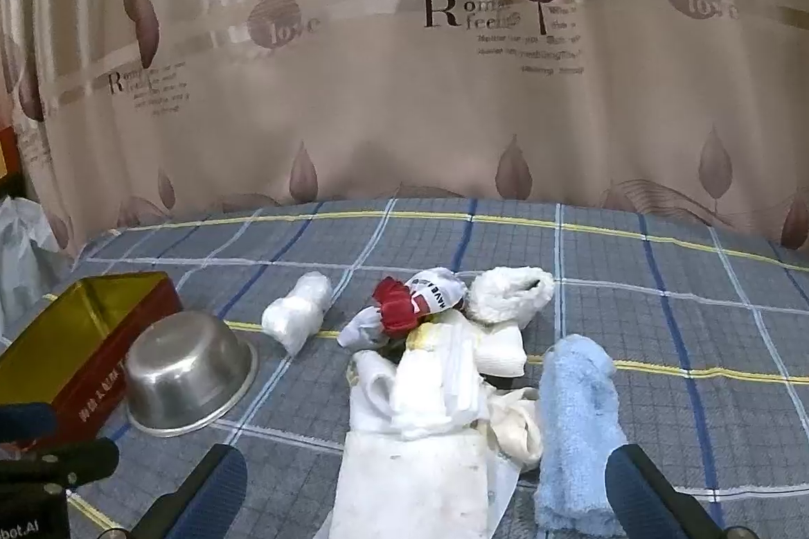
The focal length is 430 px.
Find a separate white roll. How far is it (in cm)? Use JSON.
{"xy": [291, 318], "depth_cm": 32.3}
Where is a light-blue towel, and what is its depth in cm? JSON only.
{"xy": [580, 427], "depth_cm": 20.0}
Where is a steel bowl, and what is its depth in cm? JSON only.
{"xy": [188, 368], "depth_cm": 27.5}
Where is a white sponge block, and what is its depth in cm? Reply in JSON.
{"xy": [411, 502], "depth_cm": 17.9}
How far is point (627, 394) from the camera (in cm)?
27.3
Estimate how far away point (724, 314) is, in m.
0.334
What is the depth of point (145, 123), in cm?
53.6
